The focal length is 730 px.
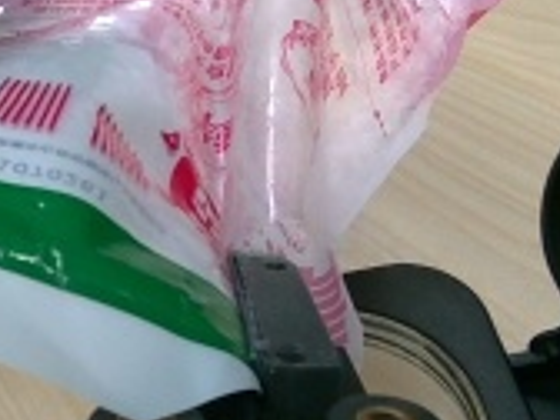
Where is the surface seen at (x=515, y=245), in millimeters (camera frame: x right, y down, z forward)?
(81, 13, 272)

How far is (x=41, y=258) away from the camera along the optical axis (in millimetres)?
74

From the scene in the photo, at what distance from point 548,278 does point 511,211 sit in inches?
1.23

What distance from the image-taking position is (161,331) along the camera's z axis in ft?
0.25

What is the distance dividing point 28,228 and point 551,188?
0.11 m

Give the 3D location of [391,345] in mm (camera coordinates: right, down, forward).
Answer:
(24, 30, 164)

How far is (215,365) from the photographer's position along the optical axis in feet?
0.26

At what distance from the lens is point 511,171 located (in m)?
0.29

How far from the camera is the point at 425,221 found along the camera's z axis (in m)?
0.28

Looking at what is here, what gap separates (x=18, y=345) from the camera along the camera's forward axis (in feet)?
0.23

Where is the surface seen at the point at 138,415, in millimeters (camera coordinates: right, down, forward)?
(-14, 21, 72)

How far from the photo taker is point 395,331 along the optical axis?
0.16 meters

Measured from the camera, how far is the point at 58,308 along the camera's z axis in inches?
2.87

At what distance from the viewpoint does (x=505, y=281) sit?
0.859 feet

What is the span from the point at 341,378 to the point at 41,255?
35mm
